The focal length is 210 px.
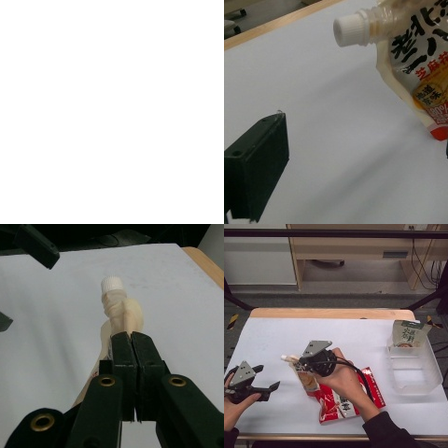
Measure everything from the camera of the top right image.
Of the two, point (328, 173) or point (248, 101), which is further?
point (248, 101)

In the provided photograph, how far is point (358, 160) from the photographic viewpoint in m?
0.206

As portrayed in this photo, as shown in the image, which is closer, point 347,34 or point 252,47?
point 347,34

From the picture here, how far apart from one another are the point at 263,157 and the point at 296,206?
0.422 feet

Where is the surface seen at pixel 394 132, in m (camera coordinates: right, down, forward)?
(0.064, 0.022, 0.221)

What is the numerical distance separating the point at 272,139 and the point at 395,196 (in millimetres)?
139

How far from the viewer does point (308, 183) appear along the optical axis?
0.197 metres

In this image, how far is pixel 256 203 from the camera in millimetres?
72

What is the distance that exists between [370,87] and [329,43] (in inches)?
5.23

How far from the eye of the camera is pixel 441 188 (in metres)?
0.177

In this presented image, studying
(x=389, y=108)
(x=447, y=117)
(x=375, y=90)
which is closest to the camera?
(x=447, y=117)

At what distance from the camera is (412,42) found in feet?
0.464

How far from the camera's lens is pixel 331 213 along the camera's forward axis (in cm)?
17.7

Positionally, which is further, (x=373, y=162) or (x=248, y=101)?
(x=248, y=101)

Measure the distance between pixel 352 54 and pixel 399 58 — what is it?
185mm

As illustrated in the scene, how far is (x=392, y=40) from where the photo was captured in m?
0.139

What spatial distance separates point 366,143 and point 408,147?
0.043m

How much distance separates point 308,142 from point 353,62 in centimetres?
15.0

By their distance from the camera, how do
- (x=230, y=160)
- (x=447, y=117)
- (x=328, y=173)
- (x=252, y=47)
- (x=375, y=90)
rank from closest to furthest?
(x=230, y=160) → (x=447, y=117) → (x=328, y=173) → (x=375, y=90) → (x=252, y=47)

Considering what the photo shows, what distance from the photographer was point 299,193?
191 mm

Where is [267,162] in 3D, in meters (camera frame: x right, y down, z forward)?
(-0.026, 0.019, 0.078)

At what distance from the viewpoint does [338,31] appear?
4.74 inches

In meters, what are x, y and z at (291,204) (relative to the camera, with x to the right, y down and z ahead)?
(-0.039, 0.083, 0.186)
